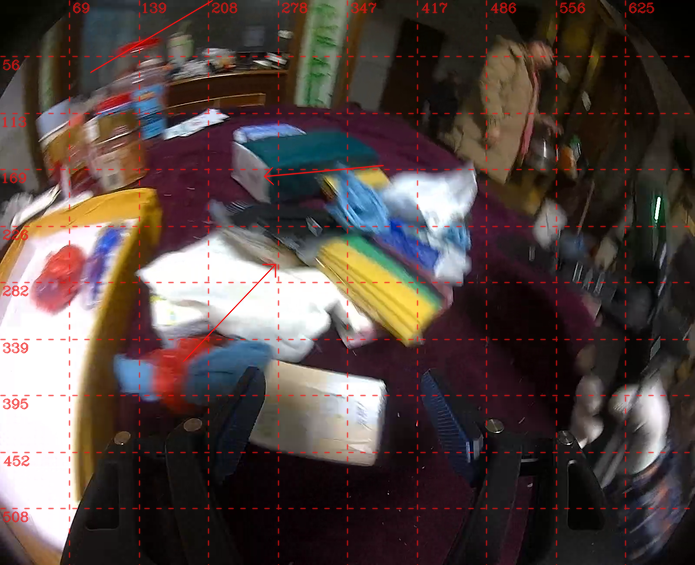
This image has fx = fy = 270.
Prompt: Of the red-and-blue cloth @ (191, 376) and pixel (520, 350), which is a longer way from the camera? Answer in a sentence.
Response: It would be pixel (520, 350).

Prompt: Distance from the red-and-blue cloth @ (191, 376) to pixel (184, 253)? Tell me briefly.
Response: About 0.087 meters.

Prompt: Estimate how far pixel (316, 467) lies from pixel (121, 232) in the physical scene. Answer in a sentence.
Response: My estimate is 0.221 meters.

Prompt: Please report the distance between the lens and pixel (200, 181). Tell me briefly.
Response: Looks like 0.273 meters.

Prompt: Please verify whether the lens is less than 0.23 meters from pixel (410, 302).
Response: yes

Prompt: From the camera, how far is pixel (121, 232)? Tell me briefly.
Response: Roughly 0.155 meters from the viewpoint.

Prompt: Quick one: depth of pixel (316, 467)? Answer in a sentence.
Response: The depth is 0.122 meters.

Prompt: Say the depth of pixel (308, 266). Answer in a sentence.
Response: I'd say 0.167 meters.

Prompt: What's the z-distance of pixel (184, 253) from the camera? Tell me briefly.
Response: About 0.154 meters from the camera.

